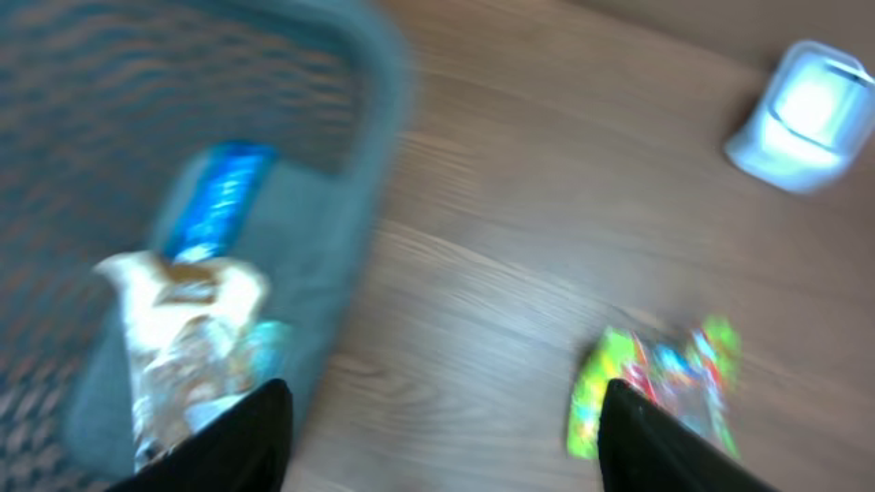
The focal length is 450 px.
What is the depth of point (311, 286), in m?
0.23
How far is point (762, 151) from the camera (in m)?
0.51
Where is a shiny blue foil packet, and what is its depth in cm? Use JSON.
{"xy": [241, 159], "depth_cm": 48.3}
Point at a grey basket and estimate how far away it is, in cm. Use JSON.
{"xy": [144, 79], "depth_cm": 37.6}
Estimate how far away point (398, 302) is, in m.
0.50
